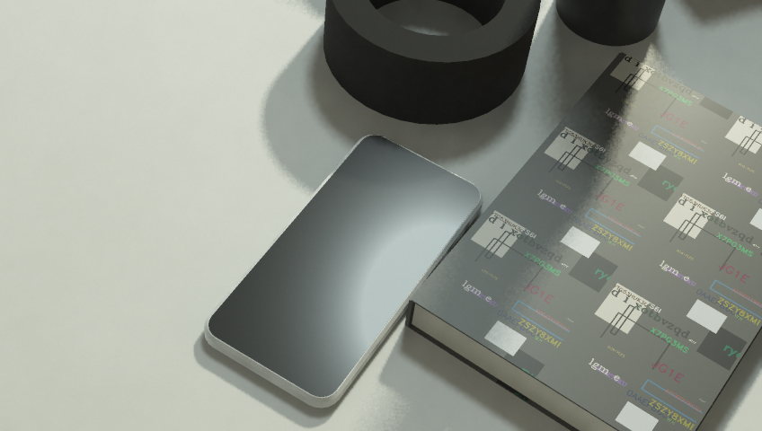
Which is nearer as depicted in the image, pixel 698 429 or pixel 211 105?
pixel 698 429

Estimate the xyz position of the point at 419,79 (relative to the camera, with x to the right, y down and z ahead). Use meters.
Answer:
(0.019, -0.069, 0.698)

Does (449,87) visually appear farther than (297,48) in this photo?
No

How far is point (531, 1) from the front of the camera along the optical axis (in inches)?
28.27

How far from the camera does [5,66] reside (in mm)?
725

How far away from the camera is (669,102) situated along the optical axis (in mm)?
717

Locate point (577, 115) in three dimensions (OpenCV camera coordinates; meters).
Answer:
(0.101, -0.052, 0.706)

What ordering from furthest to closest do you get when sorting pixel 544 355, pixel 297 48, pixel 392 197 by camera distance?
pixel 297 48 > pixel 392 197 > pixel 544 355

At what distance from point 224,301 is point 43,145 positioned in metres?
0.136

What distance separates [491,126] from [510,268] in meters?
0.110

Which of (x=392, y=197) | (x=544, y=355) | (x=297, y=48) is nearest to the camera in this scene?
(x=544, y=355)

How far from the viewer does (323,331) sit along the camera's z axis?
0.633m

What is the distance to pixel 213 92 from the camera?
2.381 feet

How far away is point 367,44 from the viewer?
0.694 m

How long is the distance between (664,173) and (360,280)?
0.164m

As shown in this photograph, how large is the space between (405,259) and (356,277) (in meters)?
0.027

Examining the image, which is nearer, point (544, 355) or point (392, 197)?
point (544, 355)

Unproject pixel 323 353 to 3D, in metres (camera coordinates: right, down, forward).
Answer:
(-0.026, 0.063, 0.626)

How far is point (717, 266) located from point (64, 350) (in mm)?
309

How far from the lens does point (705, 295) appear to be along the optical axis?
2.115ft

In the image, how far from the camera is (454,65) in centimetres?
69.0

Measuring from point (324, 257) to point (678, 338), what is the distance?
17.0 centimetres

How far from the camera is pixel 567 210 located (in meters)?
0.668
